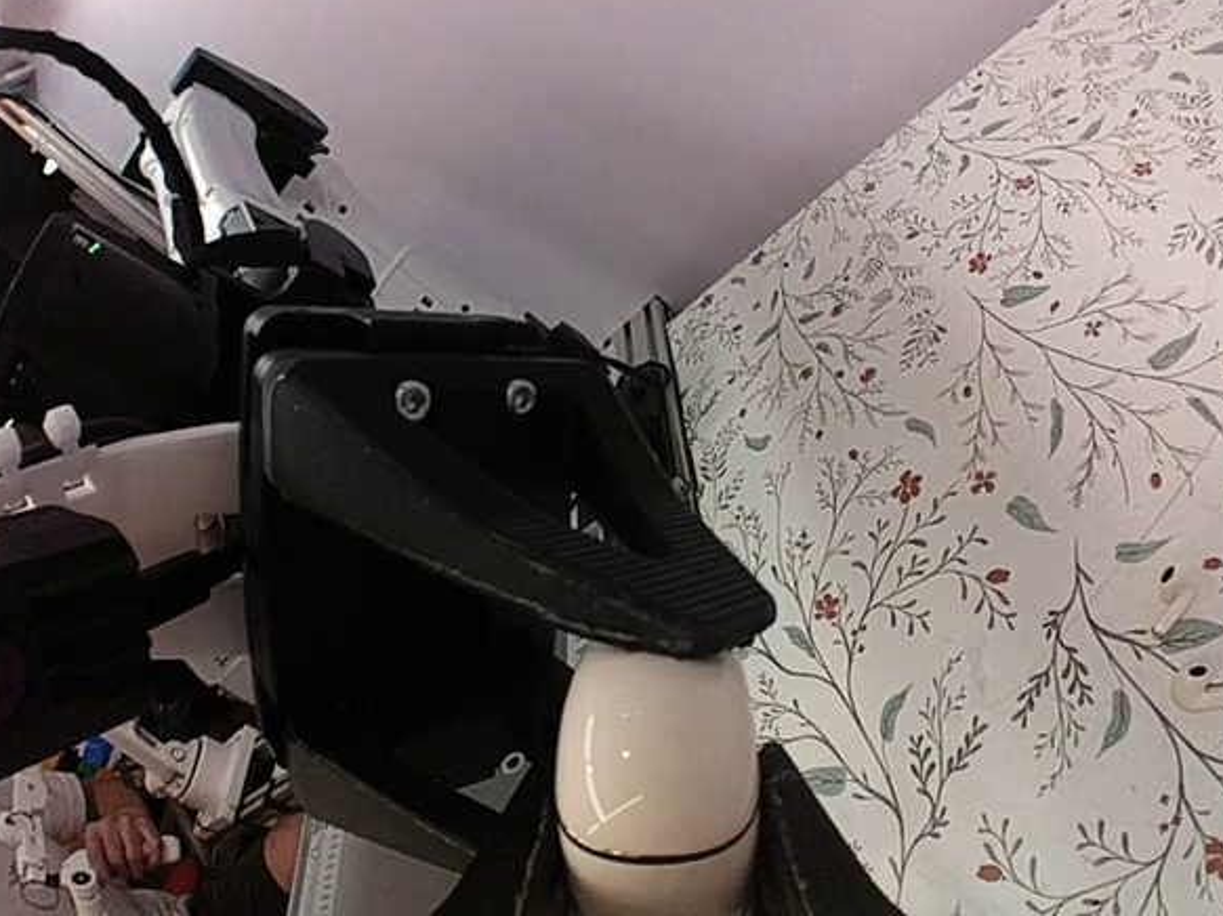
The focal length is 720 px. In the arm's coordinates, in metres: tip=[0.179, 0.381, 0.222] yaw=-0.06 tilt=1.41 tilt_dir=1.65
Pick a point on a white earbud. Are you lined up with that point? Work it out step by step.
White earbud: at (1182, 589)
Going straight down, the gripper lands at: (1063, 889)
Gap right in the image ~ 0.086 m
Gap up in the image ~ 0.089 m
Image right, in the arm's axes = (cos(yaw), sin(yaw)) = (cos(-0.06), sin(-0.06)) = (0.998, -0.060)
Image up, in the arm's axes = (-sin(yaw), cos(yaw)) = (0.060, 0.998)
Move = gap right * image right + gap up * image up = 0.086 * (0.998, -0.060) + 0.089 * (0.060, 0.998) = (0.091, 0.084) m
New position = tip + move = (0.179, 0.381) + (0.091, 0.084) = (0.270, 0.465) m
Length of the move = sqrt(0.091**2 + 0.084**2) = 0.124 m
Lined up (within 0.02 m)? 0.124 >= 0.02, so no
